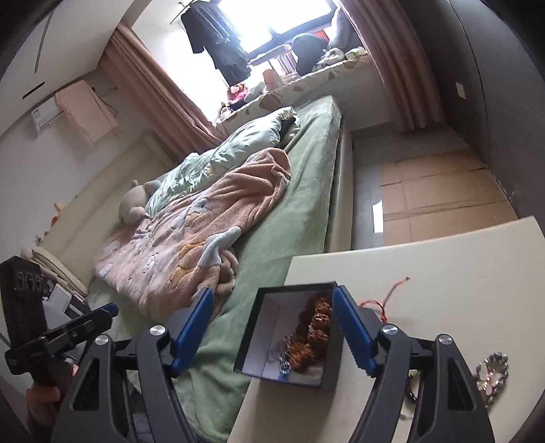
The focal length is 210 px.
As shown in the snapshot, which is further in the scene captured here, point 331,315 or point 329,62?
point 329,62

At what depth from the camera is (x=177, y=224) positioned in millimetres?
581

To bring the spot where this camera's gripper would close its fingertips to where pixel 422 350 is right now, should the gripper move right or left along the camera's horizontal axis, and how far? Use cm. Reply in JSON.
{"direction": "right", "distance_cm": 6.0}

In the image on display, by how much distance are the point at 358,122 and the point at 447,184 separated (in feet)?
3.076

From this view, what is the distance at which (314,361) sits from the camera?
16.9 cm

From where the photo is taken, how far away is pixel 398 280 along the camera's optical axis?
0.764ft

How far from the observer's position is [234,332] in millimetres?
317

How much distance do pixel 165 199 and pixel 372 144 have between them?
151.9cm

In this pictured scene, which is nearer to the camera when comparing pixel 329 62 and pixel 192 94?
pixel 329 62

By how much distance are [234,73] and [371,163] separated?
1653mm

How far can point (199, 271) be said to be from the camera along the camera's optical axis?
0.388 meters

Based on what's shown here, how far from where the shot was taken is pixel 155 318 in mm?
405

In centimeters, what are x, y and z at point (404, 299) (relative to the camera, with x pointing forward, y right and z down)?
(21.3, 16.2, 8.1)

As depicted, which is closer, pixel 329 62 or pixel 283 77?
pixel 329 62

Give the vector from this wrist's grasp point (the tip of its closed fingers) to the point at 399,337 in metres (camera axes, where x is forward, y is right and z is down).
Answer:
(-0.063, 0.050, 0.006)

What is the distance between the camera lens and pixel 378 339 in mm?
72

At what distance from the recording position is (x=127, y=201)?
1339 mm

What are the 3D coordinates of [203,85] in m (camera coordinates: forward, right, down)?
(1.826, -0.781, -1.660)

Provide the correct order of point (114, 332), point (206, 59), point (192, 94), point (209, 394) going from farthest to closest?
point (206, 59) → point (192, 94) → point (114, 332) → point (209, 394)

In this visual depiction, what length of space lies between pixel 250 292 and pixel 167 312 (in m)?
0.188

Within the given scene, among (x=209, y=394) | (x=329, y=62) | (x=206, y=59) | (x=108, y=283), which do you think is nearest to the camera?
(x=209, y=394)

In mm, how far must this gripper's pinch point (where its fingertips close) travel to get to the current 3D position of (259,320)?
147

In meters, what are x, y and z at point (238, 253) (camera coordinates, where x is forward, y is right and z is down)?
(0.473, -0.078, 0.046)

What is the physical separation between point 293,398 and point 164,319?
1.070 ft

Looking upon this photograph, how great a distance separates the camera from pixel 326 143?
74.9cm

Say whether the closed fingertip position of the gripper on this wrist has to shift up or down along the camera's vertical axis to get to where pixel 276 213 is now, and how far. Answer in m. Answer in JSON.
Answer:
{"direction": "up", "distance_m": 0.086}

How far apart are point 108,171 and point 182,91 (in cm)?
115.7
